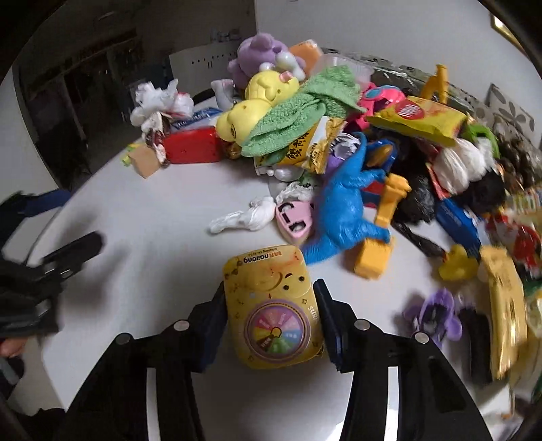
how far is the white table near (152, 221) from the yellow snack packet near (271, 271) in real life
[centimeters] Return JSON.
Answer: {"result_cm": 14.4}
how far is the point at (396, 317) from the blue dinosaur near (345, 210) in real life
[centimeters] Return JSON.
Answer: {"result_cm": 8.1}
how far is the crumpled white tissue near (244, 217) from the point at (370, 216) in real life
[centimeters] Return JSON.
Answer: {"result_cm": 10.6}
how far is the point at (157, 147) from the point at (320, 390) in real life
[centimeters] Return JSON.
Answer: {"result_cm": 28.7}
how far is the point at (402, 103) from the point at (251, 342) in real life
[centimeters] Return JSON.
Answer: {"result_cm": 22.2}
Say whether the white table near (152, 221) sits closer to the lens than the yellow snack packet near (271, 271) does. Return JSON.
Answer: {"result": false}
